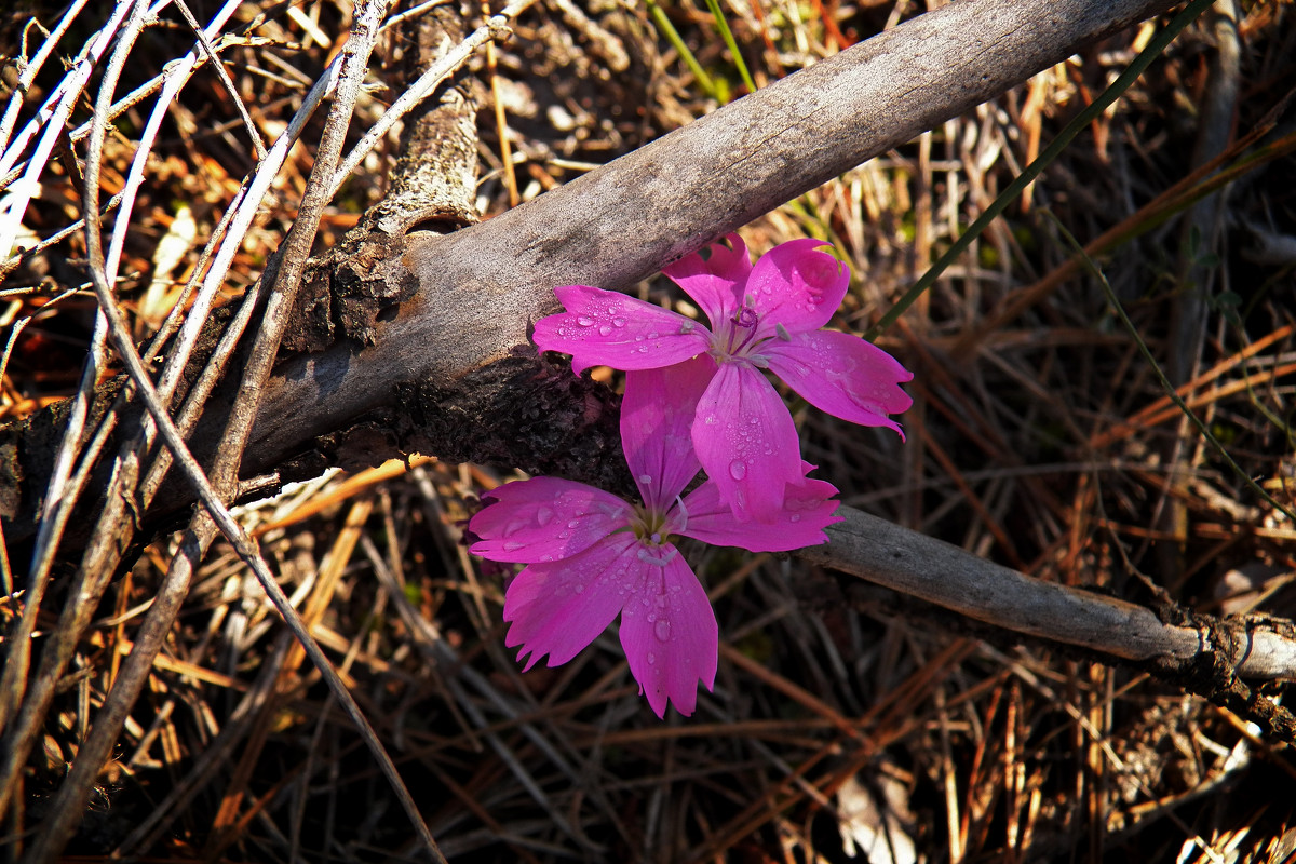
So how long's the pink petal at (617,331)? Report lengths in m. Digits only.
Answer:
0.015
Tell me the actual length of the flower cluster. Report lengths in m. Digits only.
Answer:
0.043
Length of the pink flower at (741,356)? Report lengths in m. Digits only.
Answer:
0.032
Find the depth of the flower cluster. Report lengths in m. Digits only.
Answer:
0.075
